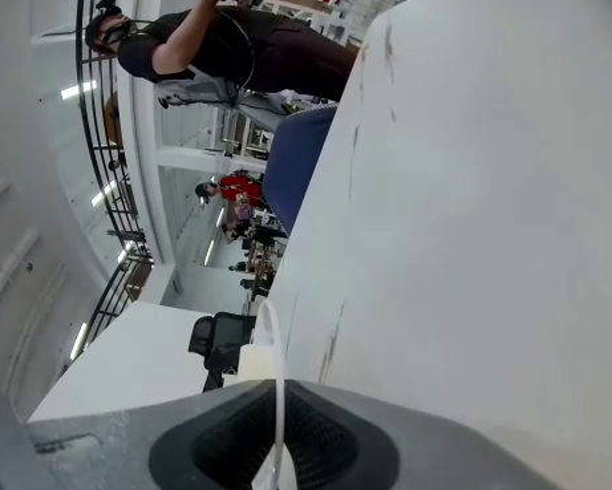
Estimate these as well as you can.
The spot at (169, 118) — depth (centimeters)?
233.1 cm
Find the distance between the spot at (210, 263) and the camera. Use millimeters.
4481 mm
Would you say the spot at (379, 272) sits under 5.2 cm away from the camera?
no
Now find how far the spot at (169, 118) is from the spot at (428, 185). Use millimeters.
3483 mm
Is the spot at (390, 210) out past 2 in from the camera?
yes
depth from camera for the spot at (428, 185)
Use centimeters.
8.8 cm
